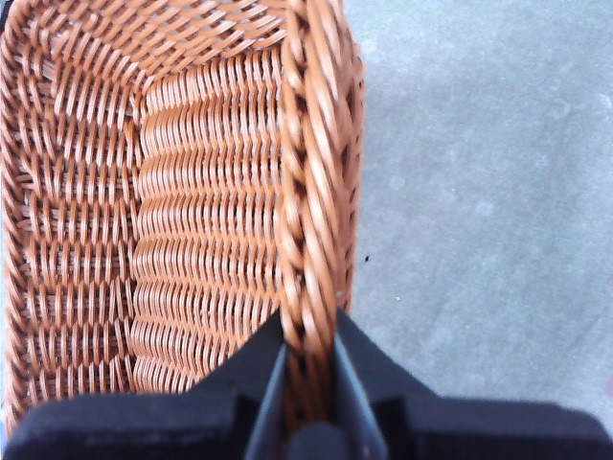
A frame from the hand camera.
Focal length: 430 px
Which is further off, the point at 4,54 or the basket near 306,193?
The point at 4,54

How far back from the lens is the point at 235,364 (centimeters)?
9.1 centimeters

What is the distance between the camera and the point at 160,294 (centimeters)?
21.7 centimeters

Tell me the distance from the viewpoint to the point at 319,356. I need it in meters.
0.095 meters

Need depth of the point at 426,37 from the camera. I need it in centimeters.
33.5 centimeters

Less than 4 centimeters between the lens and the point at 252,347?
Nope

